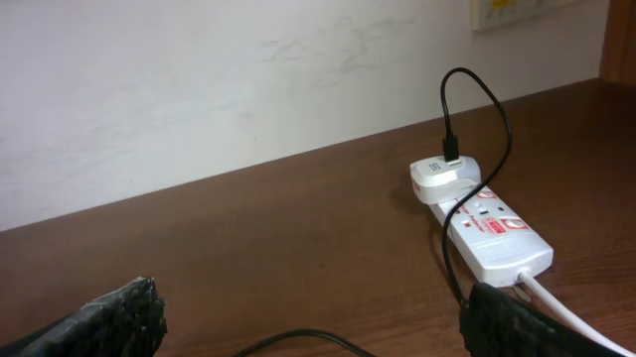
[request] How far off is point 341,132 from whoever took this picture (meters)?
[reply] ~0.622 metres.
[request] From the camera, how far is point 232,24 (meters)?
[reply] ~0.524 metres.
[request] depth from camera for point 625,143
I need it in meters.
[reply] ~0.412 metres.
